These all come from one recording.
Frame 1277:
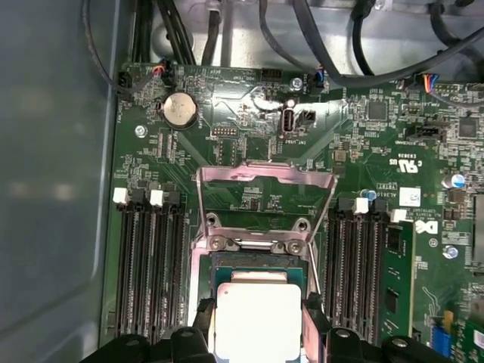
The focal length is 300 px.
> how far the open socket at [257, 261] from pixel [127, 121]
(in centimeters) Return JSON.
{"answer_cm": 11.6}
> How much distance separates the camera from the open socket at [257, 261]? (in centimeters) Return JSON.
{"answer_cm": 16.0}
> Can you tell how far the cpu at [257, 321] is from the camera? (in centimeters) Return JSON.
{"answer_cm": 14.7}
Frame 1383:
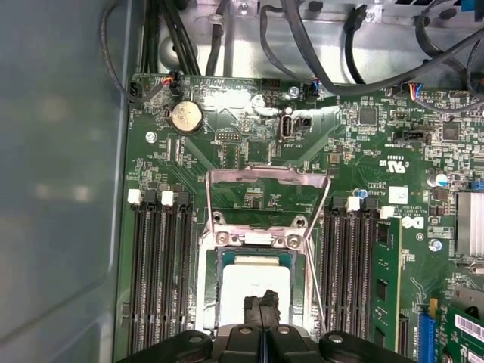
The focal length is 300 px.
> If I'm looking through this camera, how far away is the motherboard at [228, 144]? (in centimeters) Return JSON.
{"answer_cm": 20.3}
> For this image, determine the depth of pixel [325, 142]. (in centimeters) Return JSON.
{"answer_cm": 20.4}
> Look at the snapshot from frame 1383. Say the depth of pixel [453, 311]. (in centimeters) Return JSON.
{"answer_cm": 17.5}
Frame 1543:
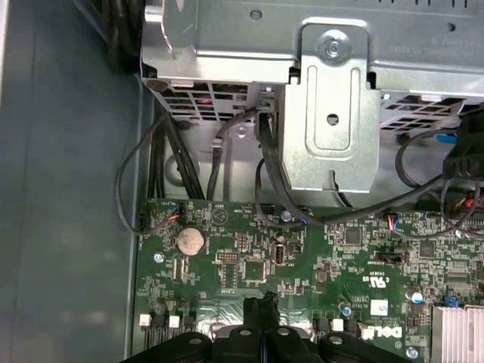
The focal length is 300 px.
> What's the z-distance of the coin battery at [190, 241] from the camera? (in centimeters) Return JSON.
{"answer_cm": 22.1}
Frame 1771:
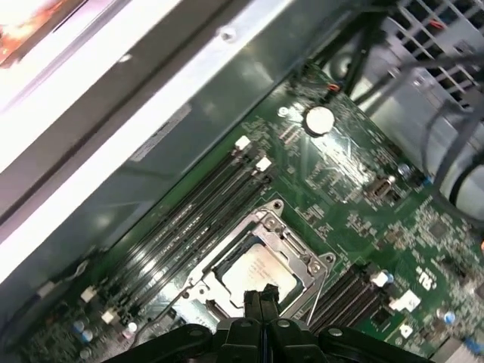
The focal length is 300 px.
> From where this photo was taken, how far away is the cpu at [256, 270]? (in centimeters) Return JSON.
{"answer_cm": 21.5}
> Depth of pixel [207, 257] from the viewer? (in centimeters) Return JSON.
{"answer_cm": 22.0}
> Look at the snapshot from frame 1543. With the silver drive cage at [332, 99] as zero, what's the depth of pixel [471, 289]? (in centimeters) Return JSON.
{"answer_cm": 8.0}
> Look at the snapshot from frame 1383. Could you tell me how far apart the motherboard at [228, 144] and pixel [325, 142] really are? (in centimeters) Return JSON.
{"answer_cm": 6.6}
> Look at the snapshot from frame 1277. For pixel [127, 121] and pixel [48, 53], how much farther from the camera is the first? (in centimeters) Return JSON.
{"answer_cm": 6.3}
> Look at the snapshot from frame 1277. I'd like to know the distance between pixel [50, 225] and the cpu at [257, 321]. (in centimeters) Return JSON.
{"answer_cm": 10.6}
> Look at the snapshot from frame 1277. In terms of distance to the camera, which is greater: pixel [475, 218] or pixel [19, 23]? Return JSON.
{"answer": "pixel [475, 218]"}
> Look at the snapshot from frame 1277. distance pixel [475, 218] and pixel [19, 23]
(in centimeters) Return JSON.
{"answer_cm": 25.1}
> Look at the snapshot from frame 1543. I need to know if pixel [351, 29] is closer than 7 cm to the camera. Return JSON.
{"answer": false}
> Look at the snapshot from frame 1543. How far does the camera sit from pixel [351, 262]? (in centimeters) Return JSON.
{"answer_cm": 22.9}
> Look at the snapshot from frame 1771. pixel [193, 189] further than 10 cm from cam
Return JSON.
{"answer": true}
